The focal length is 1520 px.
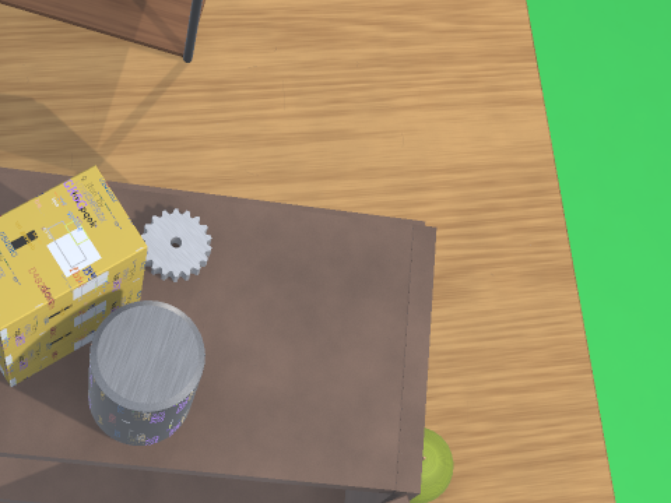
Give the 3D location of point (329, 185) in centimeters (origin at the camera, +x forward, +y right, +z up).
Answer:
(155.1, -0.6, 6.8)

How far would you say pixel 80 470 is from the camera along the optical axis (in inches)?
47.14

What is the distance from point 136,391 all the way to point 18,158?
683 mm

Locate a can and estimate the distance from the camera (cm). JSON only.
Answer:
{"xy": [144, 372], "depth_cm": 88.2}

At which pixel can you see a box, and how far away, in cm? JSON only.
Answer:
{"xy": [49, 273], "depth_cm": 85.8}

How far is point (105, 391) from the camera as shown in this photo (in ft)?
2.88

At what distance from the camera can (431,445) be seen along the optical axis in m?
1.42

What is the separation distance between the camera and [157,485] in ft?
3.95

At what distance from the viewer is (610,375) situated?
2.45 m

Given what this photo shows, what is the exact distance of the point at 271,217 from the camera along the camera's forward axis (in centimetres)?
105.0

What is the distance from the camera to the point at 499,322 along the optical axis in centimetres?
153.7

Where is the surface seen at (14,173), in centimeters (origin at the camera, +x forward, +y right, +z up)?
(103.1, -21.5, 5.2)

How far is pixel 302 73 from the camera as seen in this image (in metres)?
1.58

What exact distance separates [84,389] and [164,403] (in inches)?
5.25

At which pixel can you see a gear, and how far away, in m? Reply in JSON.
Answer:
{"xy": [181, 235], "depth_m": 1.022}
